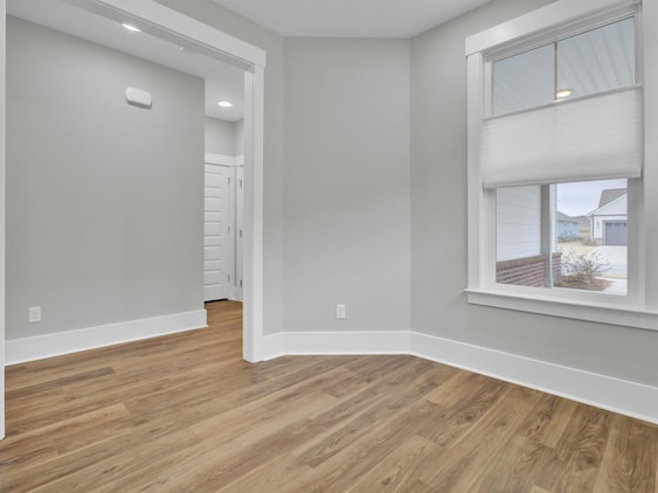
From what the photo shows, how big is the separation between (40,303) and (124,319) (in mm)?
683

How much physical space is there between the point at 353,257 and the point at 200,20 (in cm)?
207

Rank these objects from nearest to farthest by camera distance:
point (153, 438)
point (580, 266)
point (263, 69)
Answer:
point (153, 438), point (580, 266), point (263, 69)

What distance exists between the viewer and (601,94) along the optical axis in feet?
7.19

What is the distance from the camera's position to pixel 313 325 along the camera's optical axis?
10.3 feet

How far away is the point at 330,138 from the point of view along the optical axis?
3098mm

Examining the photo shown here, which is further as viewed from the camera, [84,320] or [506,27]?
[84,320]

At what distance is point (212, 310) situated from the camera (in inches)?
196

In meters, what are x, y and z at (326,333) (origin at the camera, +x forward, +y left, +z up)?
(3.13, 0.02, -0.74)

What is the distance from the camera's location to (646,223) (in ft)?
6.70

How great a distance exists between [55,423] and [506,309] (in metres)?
2.85

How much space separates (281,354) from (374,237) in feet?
4.10

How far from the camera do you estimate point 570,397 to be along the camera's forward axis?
7.53ft

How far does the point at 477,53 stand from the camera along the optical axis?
2.69 metres

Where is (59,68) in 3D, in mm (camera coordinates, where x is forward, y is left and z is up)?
(3123, 2288, 1511)

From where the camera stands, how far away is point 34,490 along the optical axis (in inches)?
58.1

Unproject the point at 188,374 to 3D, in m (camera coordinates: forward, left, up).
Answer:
(2.70, 1.03, -0.94)

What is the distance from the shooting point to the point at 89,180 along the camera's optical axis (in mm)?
3297

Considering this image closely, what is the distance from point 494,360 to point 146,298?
3189 millimetres

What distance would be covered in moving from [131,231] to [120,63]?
5.22 ft

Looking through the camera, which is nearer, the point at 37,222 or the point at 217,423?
the point at 217,423

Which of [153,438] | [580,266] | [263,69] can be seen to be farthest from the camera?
[263,69]
